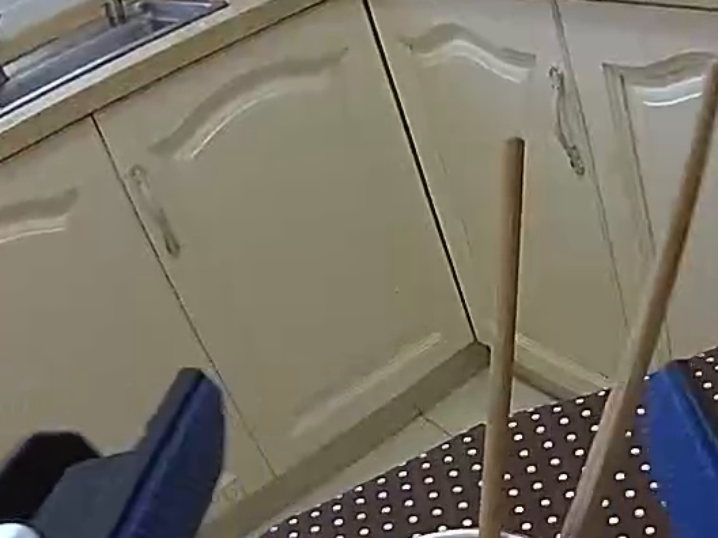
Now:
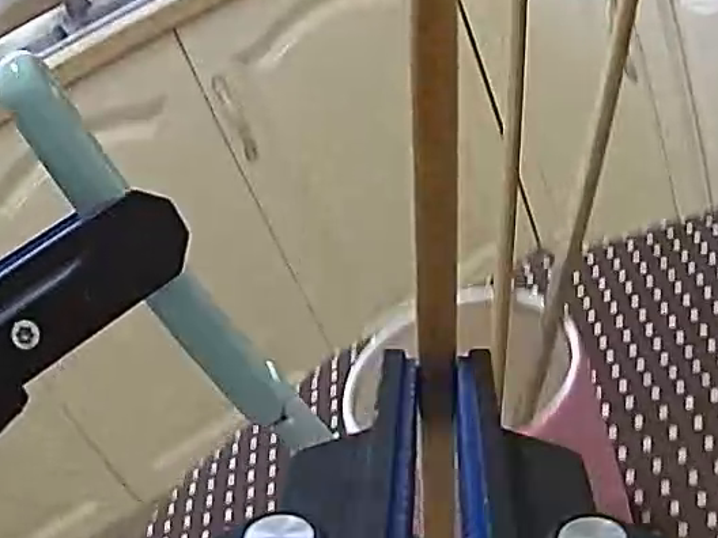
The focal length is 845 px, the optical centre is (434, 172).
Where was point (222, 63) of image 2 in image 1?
[141, 152]
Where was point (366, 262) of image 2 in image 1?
[294, 359]
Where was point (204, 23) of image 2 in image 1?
[125, 109]
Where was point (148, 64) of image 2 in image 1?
[65, 151]
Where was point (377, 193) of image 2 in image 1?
[305, 287]
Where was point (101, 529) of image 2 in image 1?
out of view
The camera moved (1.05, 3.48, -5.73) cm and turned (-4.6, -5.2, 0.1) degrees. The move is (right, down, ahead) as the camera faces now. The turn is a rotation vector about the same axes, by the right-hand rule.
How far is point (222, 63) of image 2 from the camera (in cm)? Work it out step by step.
In image 1: (141, 152)
Lens distortion: too large to triangulate
Depth ≈ 103.9 cm
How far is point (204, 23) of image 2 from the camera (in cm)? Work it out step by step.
In image 1: (125, 109)
Lens distortion: too large to triangulate
Depth ≈ 100.9 cm
